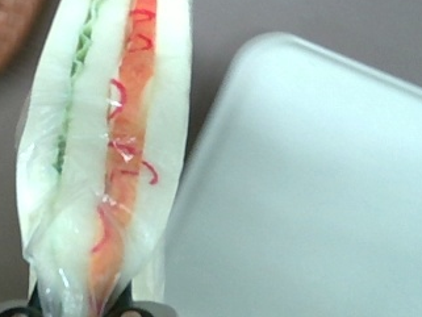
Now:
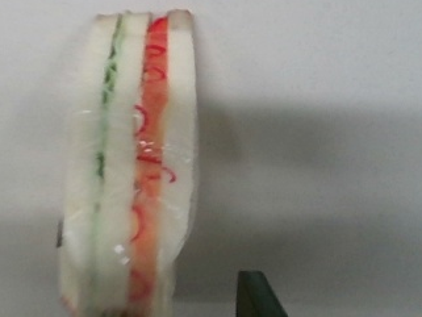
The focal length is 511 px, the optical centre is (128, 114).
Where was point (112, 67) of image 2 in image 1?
moved
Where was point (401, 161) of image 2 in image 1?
out of view
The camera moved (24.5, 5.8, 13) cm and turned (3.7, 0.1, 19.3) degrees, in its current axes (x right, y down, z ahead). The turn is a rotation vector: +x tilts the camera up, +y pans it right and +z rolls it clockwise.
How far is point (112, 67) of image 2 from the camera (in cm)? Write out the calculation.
In image 1: it moved, so can't triangulate
Estimated depth ~ 20.9 cm
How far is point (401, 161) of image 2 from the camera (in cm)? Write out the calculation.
In image 1: out of view, so can't triangulate
Estimated depth ~ 25.4 cm
